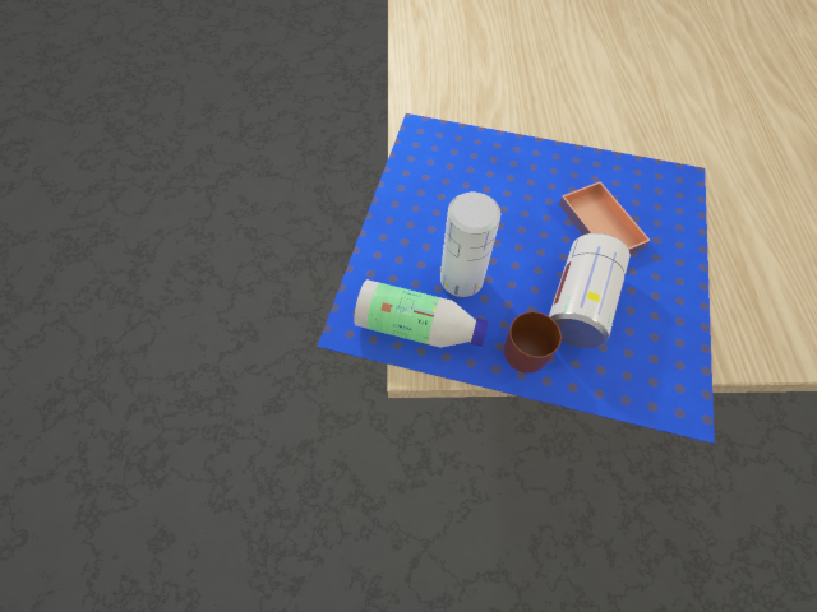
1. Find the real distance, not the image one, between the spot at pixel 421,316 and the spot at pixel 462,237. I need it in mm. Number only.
95
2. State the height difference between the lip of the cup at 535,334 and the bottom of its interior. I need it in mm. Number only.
40
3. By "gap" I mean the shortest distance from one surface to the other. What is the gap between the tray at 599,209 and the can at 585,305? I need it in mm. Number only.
6
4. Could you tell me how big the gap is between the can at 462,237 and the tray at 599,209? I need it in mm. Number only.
148
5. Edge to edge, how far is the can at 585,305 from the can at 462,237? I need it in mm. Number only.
83
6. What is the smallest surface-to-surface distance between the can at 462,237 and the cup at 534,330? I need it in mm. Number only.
64
